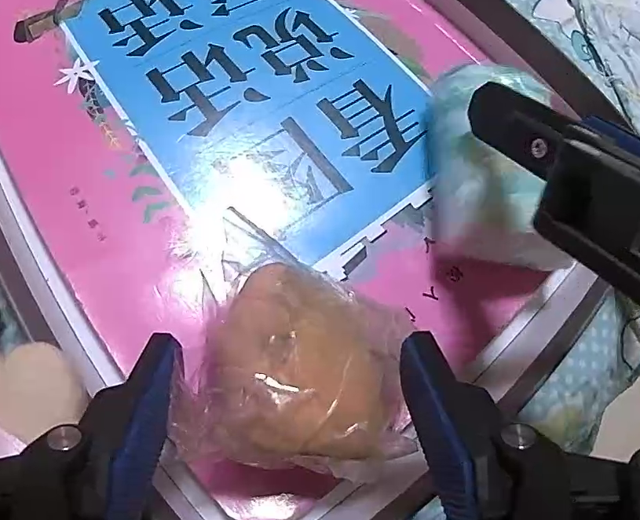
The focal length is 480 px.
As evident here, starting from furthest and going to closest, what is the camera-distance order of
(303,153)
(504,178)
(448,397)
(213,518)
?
(303,153) > (504,178) > (213,518) > (448,397)

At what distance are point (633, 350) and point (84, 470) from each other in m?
0.21

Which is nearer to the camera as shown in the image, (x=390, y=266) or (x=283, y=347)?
(x=283, y=347)

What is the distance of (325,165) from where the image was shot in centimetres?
17.0

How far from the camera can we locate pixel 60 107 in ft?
0.52

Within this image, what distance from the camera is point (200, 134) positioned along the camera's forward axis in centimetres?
16.5

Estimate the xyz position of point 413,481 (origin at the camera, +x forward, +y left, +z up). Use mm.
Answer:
(122, -26, -61)

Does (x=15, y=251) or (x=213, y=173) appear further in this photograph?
(x=213, y=173)

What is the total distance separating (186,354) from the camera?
0.456 feet

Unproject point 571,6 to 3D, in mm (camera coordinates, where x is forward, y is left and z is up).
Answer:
(238, -158, 151)

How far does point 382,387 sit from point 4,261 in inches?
4.16

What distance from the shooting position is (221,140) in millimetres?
166

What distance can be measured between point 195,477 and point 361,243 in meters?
0.09

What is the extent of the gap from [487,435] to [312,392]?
0.04 m

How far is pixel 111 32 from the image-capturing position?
0.575 feet

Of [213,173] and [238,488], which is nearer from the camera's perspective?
[238,488]

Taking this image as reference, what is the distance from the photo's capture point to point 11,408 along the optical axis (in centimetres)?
8.2

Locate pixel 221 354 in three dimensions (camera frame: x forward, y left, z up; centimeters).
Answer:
(10.4, 2.2, -2.1)

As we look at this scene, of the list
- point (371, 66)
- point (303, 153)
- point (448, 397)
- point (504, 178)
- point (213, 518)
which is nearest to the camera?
point (448, 397)

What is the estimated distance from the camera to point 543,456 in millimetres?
71

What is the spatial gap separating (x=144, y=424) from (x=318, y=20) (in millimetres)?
181

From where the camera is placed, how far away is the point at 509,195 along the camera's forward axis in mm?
143

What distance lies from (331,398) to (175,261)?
0.247 ft
